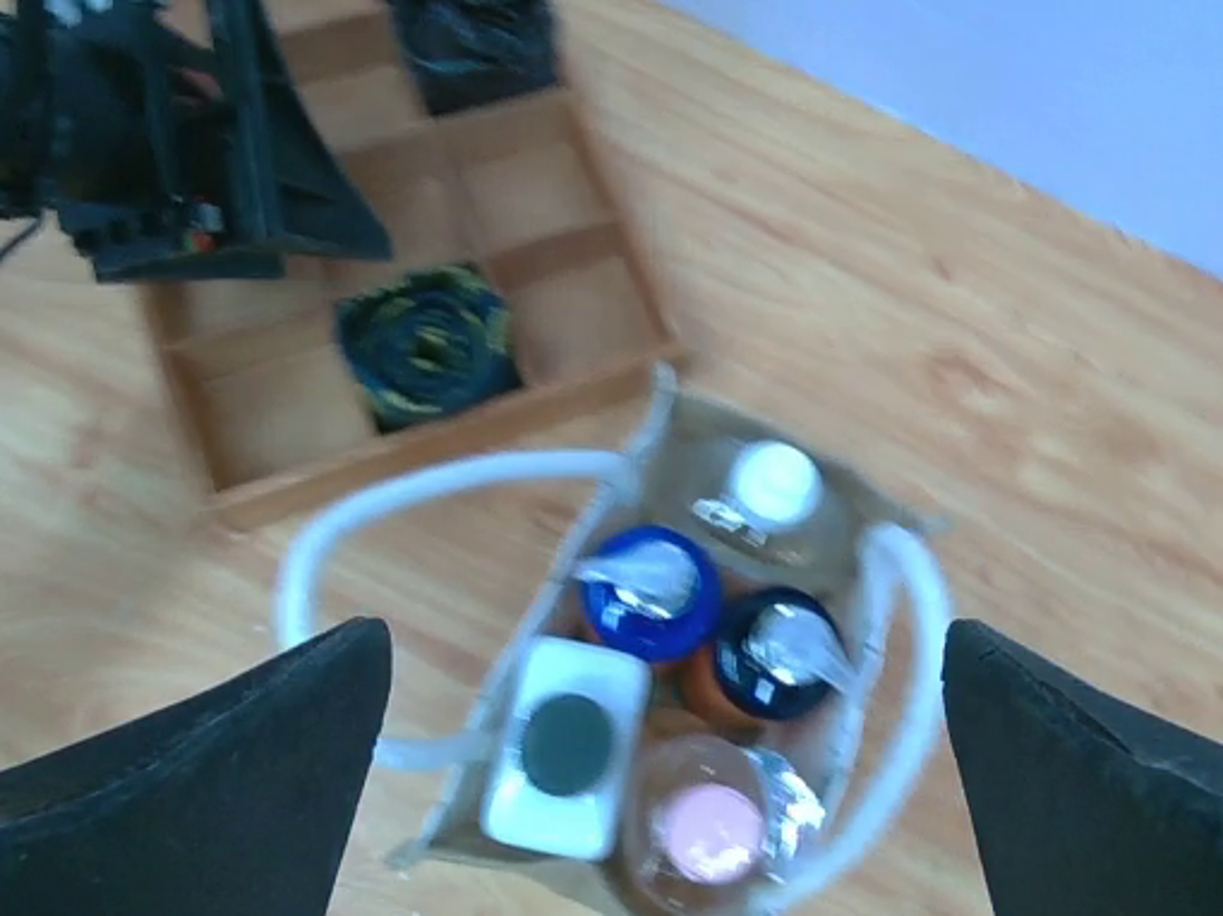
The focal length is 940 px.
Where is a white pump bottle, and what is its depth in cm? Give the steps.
Location: (567, 746)
Endpoints: (542, 850), (590, 645)
Size in pixels = sqrt((590 - 542)^2 + (850 - 645)^2) = 211 px
Actual size ≈ 7.4 cm
Distance = focal length * actual size / size in pixels = 940 * 7.4 / 211 = 33.0 cm
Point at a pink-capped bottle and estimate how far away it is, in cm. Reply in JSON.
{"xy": [711, 835], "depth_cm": 29.3}
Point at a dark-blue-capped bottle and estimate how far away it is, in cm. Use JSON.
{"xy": [773, 641], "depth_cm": 34.8}
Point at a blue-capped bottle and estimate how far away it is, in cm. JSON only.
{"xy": [648, 588], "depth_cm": 33.9}
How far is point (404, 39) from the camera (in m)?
0.523
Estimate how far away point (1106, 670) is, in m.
0.538
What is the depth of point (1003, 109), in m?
0.570
